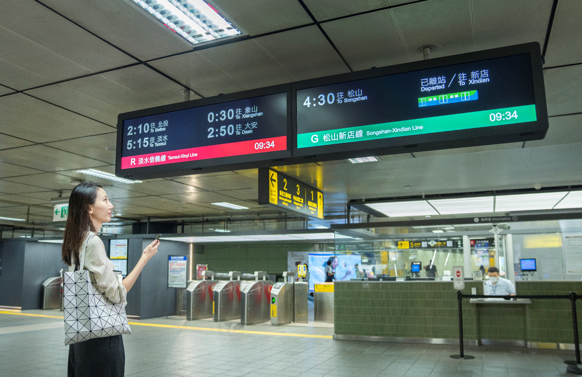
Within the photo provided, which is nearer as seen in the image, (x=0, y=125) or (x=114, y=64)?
(x=114, y=64)

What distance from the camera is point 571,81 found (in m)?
3.90

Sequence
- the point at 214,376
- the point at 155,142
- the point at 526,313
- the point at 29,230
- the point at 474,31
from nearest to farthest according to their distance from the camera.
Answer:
the point at 474,31 → the point at 155,142 → the point at 214,376 → the point at 526,313 → the point at 29,230

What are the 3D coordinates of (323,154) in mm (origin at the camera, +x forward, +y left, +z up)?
(3295, -241, 246)

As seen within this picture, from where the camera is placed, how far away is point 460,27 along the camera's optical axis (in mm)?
3102

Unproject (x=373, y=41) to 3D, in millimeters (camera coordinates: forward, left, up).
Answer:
(3326, -612, 1081)

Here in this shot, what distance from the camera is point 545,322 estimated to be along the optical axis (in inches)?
293

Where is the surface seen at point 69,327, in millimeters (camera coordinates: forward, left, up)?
(1673, 823, -514)

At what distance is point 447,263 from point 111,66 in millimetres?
6742

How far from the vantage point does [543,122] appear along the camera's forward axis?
2.77 m

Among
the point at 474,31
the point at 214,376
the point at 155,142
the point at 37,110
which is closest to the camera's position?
the point at 474,31

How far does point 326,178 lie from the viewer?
7.52 metres

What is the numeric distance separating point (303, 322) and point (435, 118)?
960 cm

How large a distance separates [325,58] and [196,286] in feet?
33.2

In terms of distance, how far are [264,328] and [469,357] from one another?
5144 mm

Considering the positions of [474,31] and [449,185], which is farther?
[449,185]

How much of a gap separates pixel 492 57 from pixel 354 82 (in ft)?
3.04

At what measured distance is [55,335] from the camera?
9258 mm

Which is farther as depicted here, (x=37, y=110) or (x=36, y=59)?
(x=37, y=110)

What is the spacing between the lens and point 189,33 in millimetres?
3217

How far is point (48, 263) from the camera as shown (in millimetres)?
15461

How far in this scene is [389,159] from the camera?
6.13m

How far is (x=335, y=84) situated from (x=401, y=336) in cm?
618
